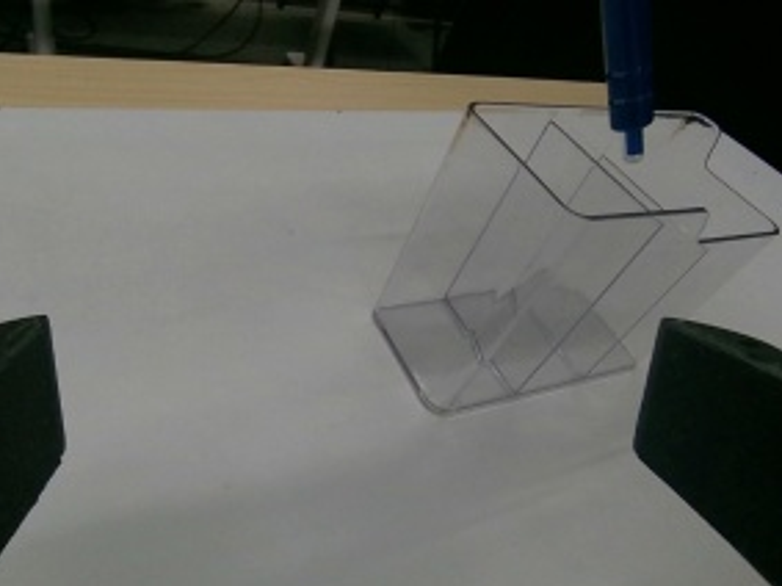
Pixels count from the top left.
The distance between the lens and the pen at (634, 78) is 0.168 metres.
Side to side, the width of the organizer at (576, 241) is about 0.162 metres.
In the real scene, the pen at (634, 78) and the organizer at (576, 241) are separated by 0.048 metres, point to point.
